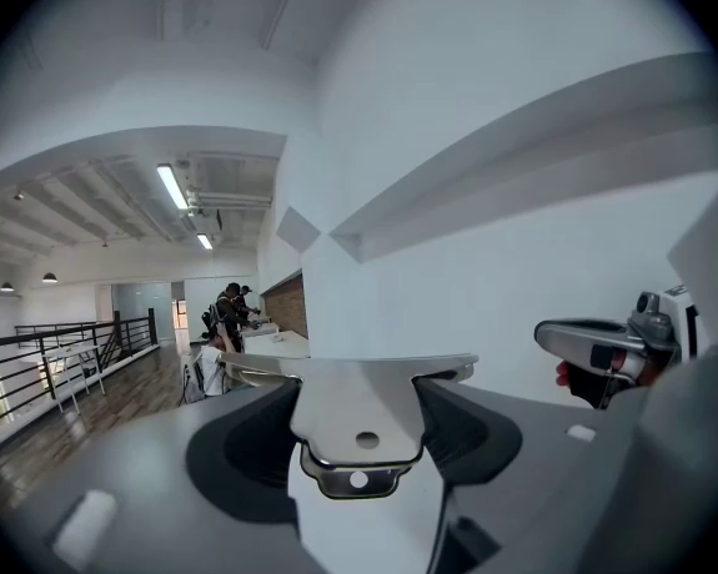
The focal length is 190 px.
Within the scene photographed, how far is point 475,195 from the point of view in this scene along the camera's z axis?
0.43 m

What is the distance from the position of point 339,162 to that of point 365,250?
1.336 feet

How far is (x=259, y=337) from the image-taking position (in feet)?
6.03

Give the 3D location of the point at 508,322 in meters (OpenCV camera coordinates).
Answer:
(0.374, 0.088, 0.396)

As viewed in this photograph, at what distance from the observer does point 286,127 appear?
816 mm

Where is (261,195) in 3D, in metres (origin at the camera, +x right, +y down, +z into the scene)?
(-1.682, -1.600, 2.866)

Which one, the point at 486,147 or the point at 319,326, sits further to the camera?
the point at 319,326

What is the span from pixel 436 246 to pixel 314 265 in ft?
2.11

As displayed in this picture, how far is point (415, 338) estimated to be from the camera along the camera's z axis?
0.66m

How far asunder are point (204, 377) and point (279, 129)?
1933 millimetres

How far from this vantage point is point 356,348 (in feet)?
3.04

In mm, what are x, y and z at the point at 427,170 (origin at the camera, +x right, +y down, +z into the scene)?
(172, -292, 414)

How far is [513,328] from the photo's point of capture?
0.39 m

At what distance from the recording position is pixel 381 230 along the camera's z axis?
30.39 inches

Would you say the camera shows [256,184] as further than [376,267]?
Yes

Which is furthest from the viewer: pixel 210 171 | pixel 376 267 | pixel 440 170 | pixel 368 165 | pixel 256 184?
pixel 256 184

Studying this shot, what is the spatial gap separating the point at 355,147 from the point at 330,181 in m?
0.22

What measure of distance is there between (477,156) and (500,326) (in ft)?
1.39

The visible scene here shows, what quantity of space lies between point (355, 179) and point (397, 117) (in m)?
0.25

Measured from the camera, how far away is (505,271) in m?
0.40

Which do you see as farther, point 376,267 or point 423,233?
point 376,267

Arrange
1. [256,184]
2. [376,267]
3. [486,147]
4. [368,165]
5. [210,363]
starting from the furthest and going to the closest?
[256,184]
[210,363]
[376,267]
[368,165]
[486,147]

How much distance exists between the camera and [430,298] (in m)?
0.60
